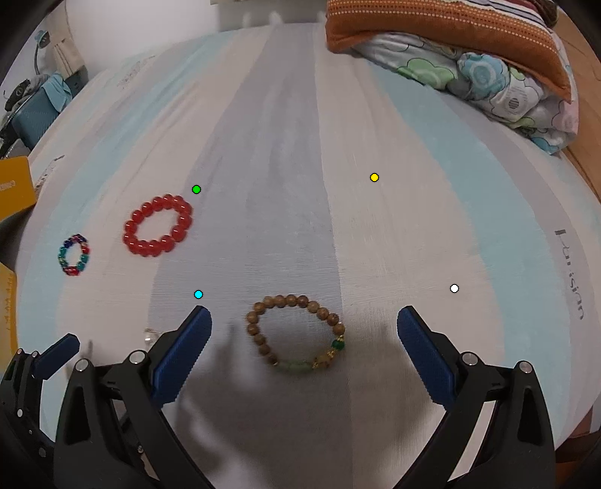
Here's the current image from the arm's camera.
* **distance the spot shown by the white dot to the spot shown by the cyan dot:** 209 mm
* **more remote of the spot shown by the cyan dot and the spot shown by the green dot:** The spot shown by the green dot
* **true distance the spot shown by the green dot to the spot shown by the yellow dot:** 184 mm
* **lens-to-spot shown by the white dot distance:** 167 mm
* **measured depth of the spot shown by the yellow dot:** 227 mm
